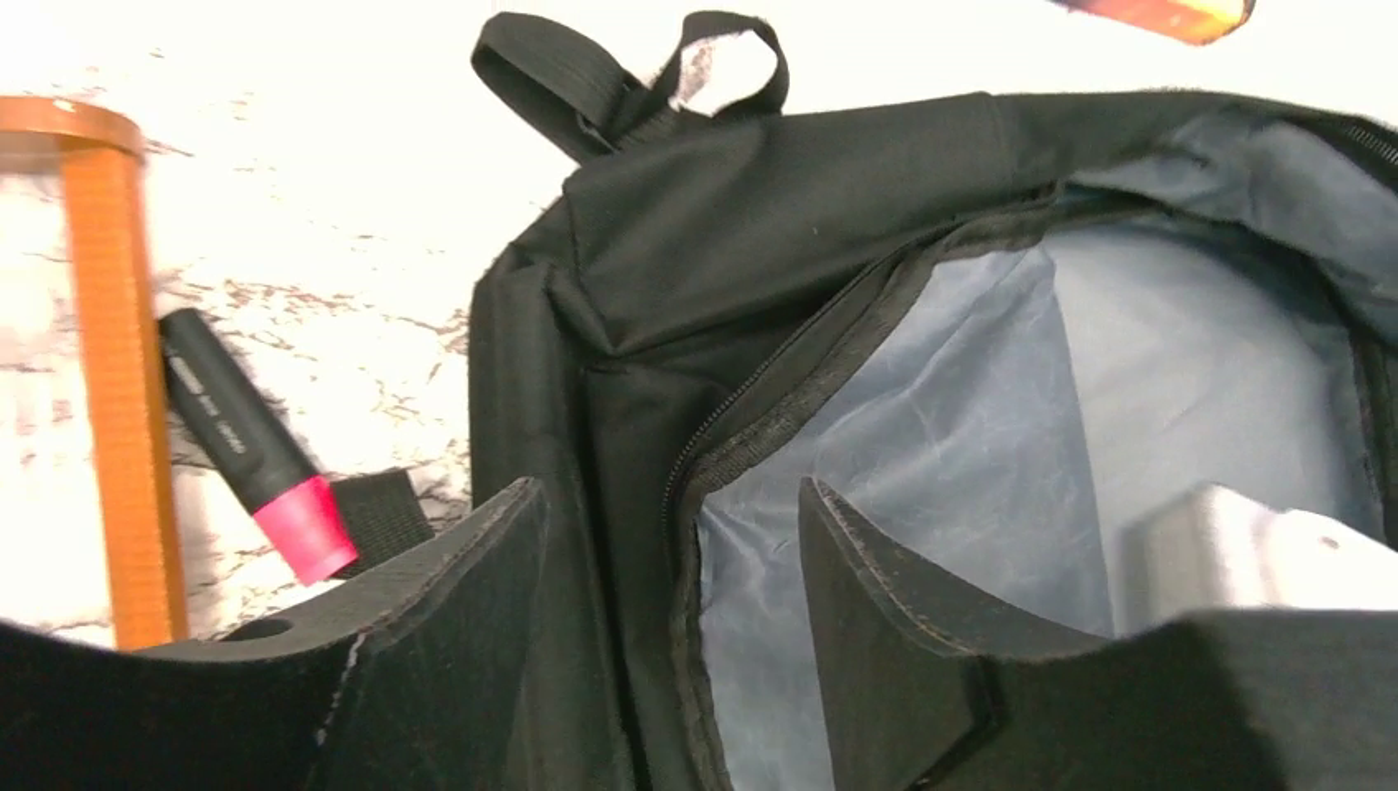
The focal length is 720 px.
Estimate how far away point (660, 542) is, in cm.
22.2
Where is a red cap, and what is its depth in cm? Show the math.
Location: (299, 519)
Endpoints: (278, 553), (339, 513)
Apparent span = √((339 - 278)² + (553 - 513)²) = 73 px
Real span ≈ 2.5 cm
Distance = focal length · real span / apparent span = 720 · 2.5 / 73 = 24.7 cm
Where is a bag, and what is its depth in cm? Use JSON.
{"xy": [886, 341], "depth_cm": 22.2}
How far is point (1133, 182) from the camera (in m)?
0.268
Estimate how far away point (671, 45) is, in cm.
28.6
